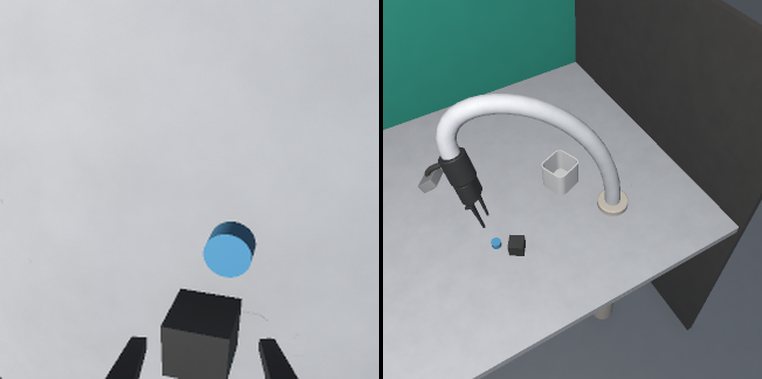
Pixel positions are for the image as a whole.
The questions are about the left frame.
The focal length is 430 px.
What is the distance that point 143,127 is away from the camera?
0.791 ft

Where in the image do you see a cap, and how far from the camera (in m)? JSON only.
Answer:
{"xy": [230, 249], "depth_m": 0.234}

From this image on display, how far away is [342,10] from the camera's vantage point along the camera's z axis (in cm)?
19.0

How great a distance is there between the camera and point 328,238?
23.4cm

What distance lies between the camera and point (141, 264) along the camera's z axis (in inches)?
10.83

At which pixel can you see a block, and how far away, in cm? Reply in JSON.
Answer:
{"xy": [199, 338], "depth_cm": 23.2}

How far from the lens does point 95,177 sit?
0.857 feet
